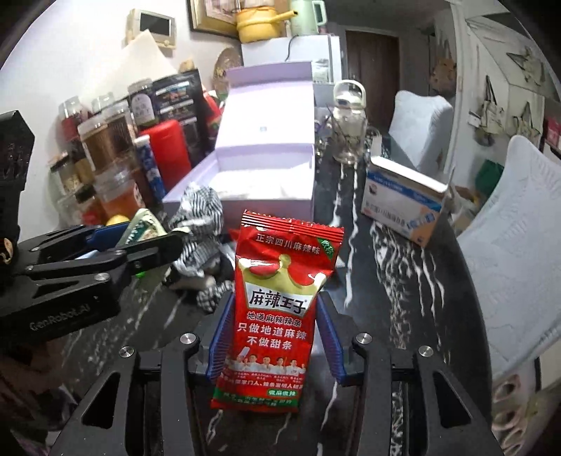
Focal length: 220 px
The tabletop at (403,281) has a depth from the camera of 21.7 centimeters.
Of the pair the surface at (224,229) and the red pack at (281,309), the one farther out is the surface at (224,229).
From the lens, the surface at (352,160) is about 46.2 centimeters away.
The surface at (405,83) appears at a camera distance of 237.0 centimeters.
